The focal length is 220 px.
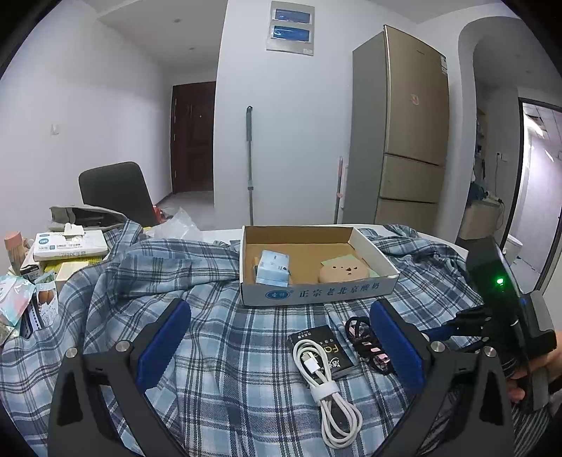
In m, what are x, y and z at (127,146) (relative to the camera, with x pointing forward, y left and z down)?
(1.961, 1.857, -1.104)

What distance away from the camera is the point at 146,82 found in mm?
1991

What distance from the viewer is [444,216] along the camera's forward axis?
4.315 feet

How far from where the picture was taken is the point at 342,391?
0.545 ft

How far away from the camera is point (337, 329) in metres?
0.248

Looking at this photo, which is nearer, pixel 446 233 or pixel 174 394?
pixel 174 394

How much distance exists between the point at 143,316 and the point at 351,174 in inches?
58.11

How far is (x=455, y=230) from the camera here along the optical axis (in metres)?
1.370

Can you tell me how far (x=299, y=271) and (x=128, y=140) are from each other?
277.2cm

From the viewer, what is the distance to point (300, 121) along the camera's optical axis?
130.0 cm

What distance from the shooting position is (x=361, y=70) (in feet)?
3.396

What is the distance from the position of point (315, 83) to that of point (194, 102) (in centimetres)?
301.5

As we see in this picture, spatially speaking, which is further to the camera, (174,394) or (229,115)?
(229,115)

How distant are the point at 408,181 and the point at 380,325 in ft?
4.019

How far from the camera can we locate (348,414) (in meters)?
0.133

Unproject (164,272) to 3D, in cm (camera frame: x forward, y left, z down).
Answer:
(28.3, 17.1, 5.3)

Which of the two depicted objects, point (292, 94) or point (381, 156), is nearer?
point (381, 156)
